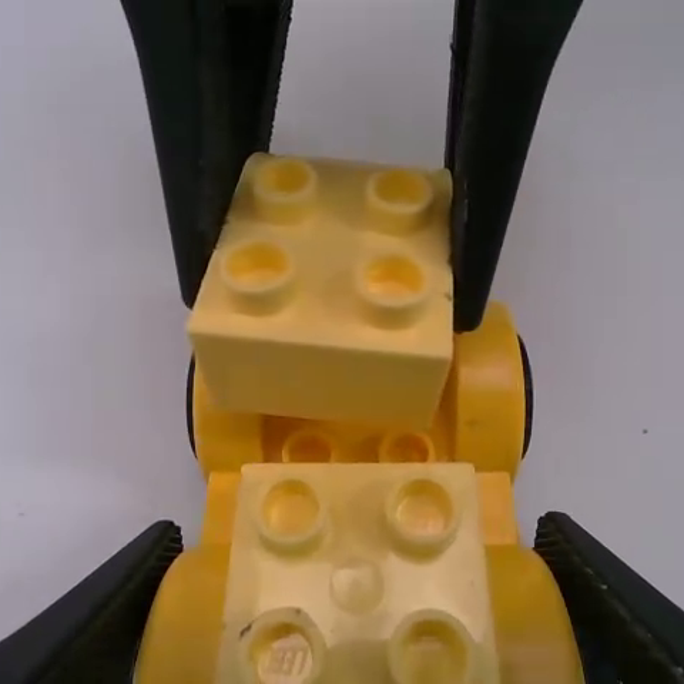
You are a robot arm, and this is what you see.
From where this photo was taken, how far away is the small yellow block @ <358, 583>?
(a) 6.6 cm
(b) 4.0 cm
a
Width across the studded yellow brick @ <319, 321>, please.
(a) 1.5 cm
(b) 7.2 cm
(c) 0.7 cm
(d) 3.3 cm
d
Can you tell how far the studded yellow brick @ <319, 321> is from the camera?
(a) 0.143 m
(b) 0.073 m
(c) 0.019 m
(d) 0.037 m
b
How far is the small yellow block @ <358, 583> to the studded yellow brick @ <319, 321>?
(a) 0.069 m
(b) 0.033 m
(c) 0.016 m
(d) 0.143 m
b
